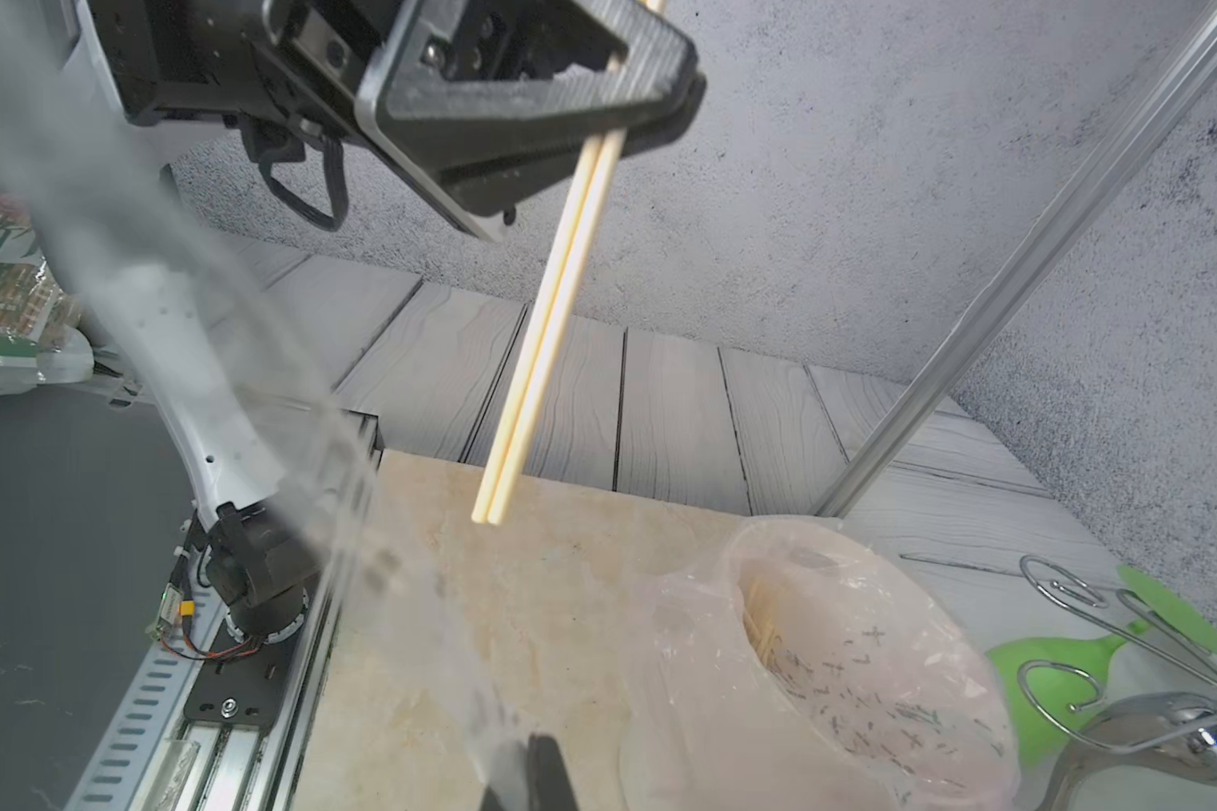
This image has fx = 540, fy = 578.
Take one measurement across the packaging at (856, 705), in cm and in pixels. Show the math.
True size ≈ 23.6 cm
Edge pixels: (631, 705), (1004, 705)
Size in the image = 1004 - 631 = 373 px
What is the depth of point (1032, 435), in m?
0.61
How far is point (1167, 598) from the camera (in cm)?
41.0
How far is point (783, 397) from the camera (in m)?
0.72
